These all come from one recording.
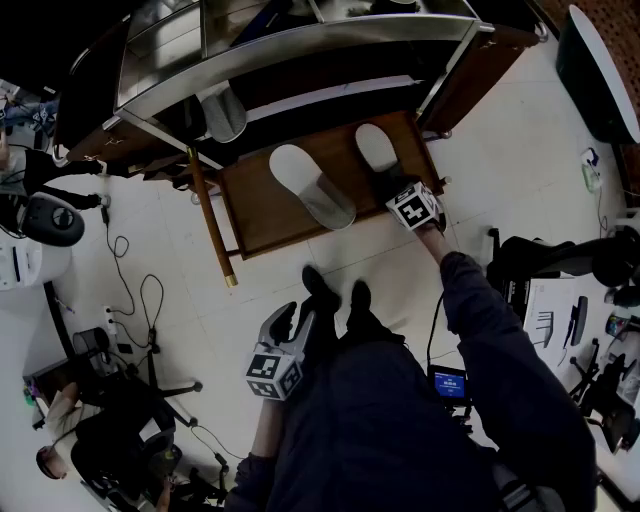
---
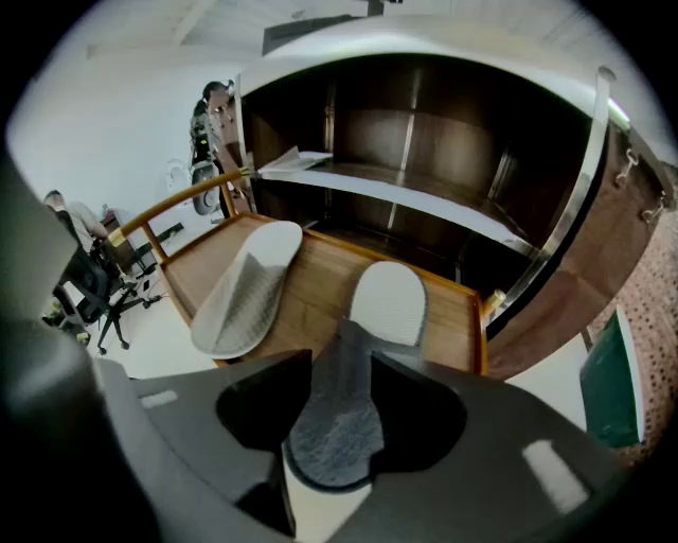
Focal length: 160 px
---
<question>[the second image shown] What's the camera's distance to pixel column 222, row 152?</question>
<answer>0.388 m.</answer>
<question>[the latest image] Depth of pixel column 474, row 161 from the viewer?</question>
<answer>0.411 m.</answer>
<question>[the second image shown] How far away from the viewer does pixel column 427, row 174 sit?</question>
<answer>0.528 m.</answer>
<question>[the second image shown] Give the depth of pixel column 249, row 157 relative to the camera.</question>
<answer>0.397 m.</answer>
